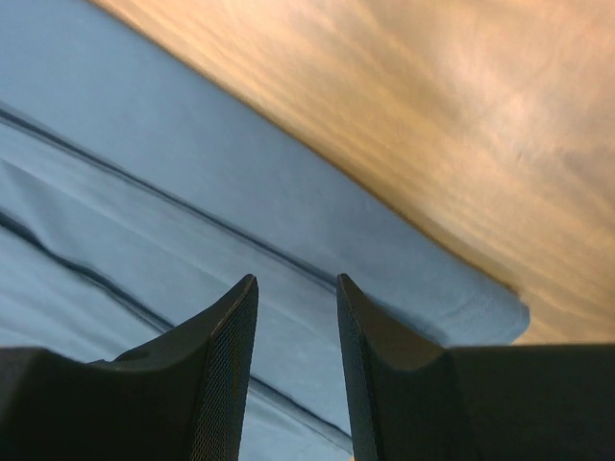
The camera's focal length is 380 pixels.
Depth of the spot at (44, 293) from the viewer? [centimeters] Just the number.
23.5
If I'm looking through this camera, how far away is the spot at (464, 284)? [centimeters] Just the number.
18.3
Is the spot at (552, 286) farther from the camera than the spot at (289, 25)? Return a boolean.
True
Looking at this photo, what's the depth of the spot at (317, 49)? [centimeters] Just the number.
15.5
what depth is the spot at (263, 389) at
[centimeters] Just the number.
24.1
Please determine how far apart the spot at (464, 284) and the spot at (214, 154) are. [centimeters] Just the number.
13.6
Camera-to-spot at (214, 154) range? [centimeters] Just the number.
18.2
